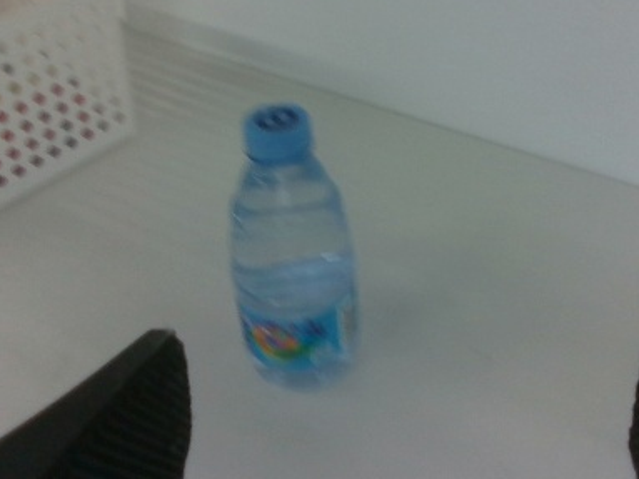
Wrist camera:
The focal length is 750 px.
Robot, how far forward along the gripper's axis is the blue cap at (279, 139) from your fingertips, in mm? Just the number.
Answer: 217
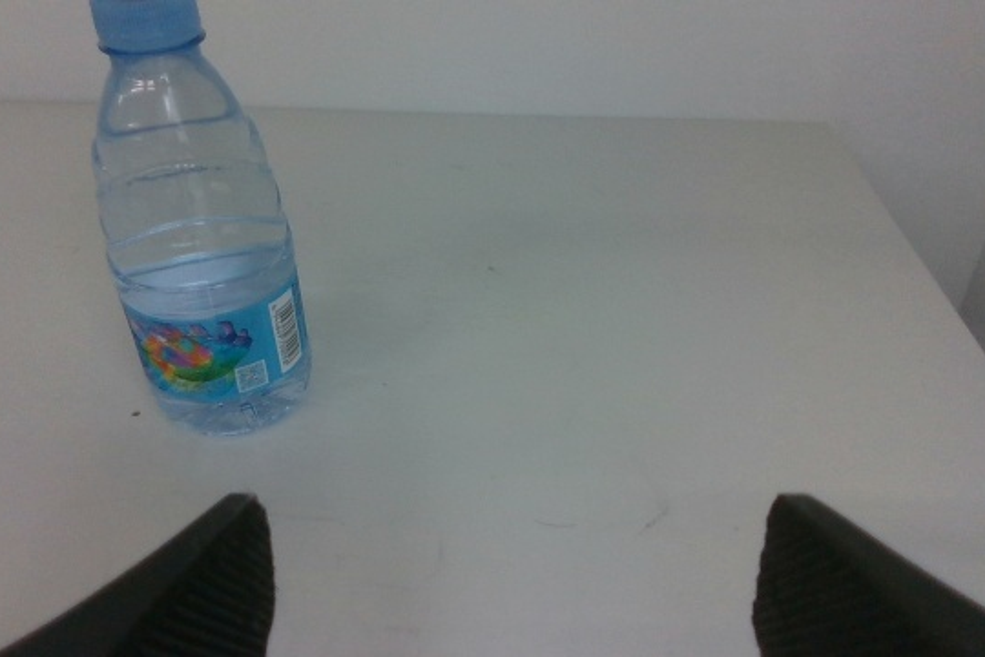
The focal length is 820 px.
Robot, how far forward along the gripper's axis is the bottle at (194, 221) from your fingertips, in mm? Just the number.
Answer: 177
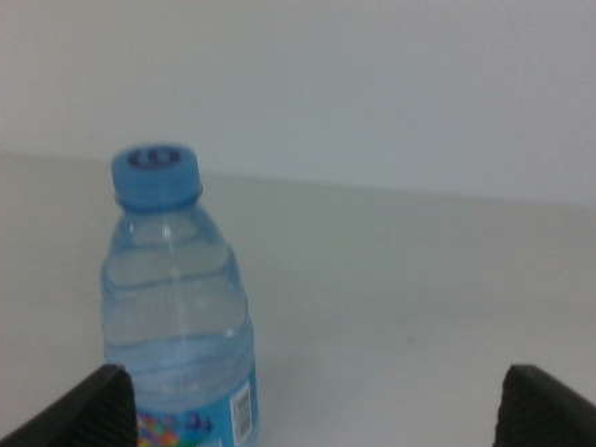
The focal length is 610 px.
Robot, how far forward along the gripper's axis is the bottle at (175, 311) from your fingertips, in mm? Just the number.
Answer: 114
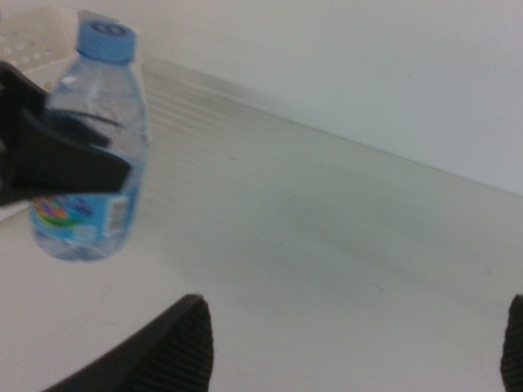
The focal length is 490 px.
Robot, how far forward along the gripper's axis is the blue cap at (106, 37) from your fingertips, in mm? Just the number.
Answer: 181
